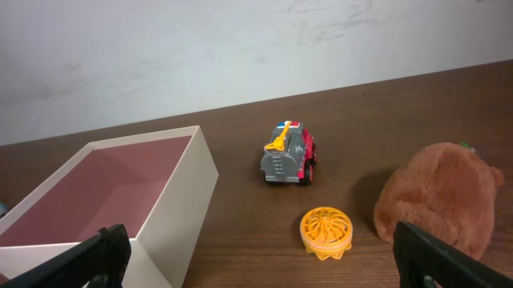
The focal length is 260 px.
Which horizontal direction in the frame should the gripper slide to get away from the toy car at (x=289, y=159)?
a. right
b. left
b
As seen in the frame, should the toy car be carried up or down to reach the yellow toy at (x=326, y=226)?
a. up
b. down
b
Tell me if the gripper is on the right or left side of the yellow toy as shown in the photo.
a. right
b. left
b
